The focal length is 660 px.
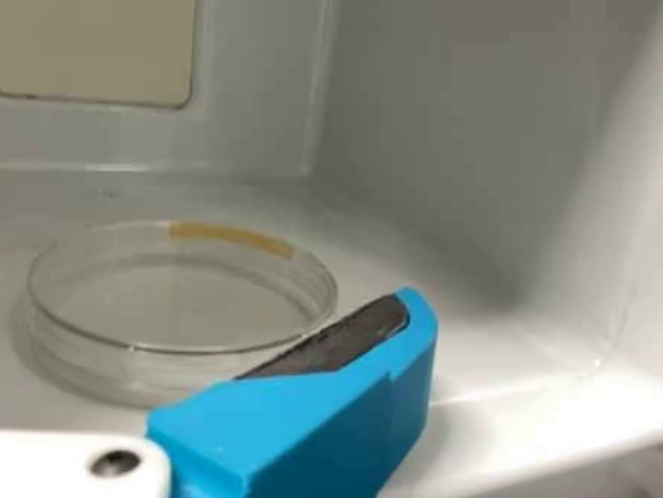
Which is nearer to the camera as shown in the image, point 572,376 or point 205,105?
point 572,376

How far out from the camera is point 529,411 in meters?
0.191

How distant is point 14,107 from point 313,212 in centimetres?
14.8

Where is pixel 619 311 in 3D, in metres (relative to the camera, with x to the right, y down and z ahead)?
(0.091, 0.020, 0.213)

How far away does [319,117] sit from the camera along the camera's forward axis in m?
0.356

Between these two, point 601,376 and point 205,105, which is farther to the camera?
point 205,105

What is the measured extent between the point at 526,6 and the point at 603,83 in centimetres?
4.6

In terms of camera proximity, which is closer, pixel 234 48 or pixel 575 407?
pixel 575 407

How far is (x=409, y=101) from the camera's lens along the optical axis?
304 millimetres

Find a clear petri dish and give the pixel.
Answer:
(182, 300)

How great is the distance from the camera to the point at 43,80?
30.7 centimetres

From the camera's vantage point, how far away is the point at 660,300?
0.660ft

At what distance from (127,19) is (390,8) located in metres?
0.123

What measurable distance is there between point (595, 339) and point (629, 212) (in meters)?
0.043

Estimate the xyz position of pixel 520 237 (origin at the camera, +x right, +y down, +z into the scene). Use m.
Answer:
(0.071, -0.004, 0.251)

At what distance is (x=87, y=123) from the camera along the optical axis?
0.320 m

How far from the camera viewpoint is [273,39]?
0.332 m

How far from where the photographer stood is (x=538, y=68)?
0.784 feet
